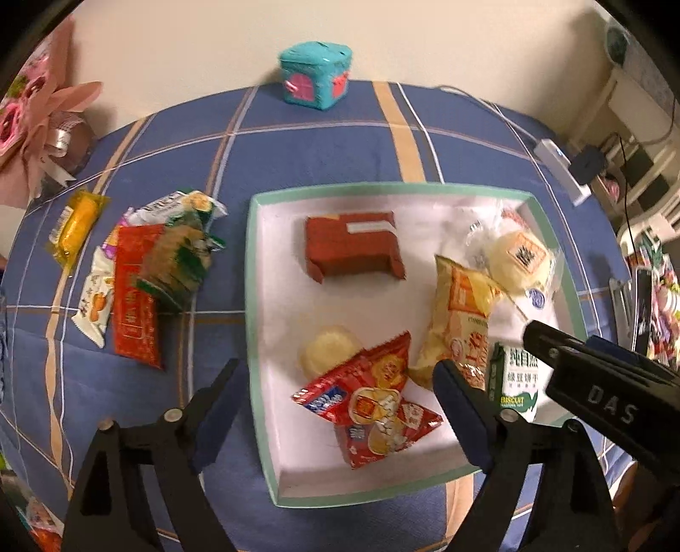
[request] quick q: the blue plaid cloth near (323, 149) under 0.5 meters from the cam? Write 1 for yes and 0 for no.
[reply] 1
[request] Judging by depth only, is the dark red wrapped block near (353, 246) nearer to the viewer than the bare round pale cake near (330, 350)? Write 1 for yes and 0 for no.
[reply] 0
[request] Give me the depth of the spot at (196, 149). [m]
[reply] ~0.253 meters.
